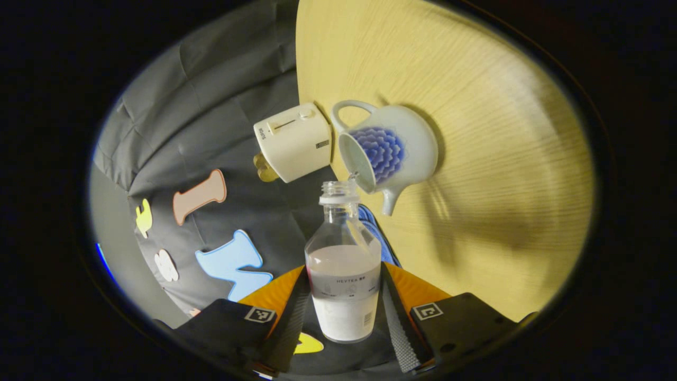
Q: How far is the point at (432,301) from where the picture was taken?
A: 0.070 metres.
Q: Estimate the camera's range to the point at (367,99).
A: 0.176 metres.
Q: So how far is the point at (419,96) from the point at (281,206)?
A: 0.533 metres.
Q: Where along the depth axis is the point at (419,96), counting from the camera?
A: 0.110 metres.
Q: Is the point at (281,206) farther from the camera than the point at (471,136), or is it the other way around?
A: The point at (281,206).
